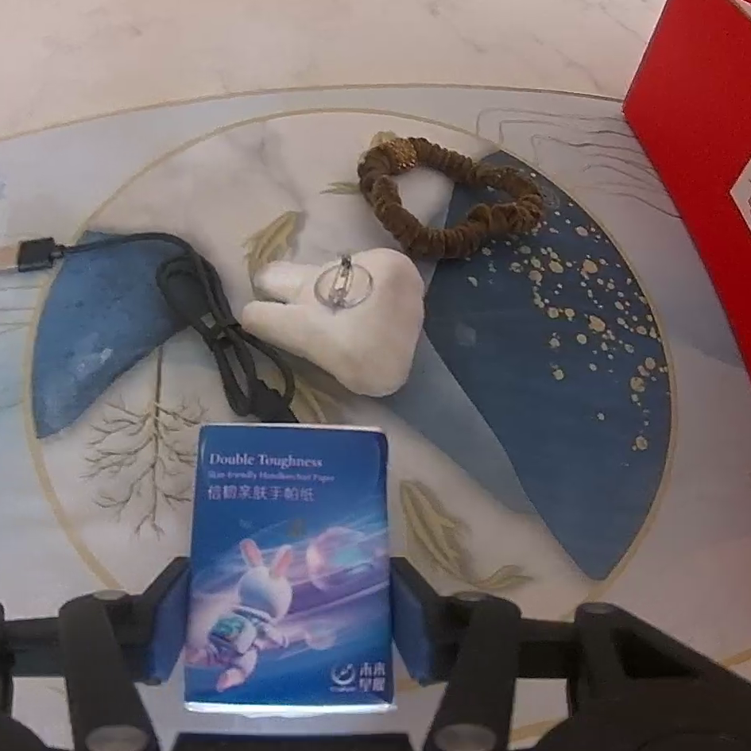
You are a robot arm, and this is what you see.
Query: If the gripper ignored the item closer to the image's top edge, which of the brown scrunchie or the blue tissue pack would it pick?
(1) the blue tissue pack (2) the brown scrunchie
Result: 1
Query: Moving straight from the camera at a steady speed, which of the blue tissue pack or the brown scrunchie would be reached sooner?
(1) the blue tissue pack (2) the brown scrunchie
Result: 1
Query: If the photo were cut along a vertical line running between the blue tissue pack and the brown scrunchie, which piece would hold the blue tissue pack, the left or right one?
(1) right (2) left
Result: 2
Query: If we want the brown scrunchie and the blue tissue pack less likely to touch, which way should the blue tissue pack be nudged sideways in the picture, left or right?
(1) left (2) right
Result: 1
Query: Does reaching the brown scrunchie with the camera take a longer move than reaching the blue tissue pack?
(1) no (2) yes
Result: 2
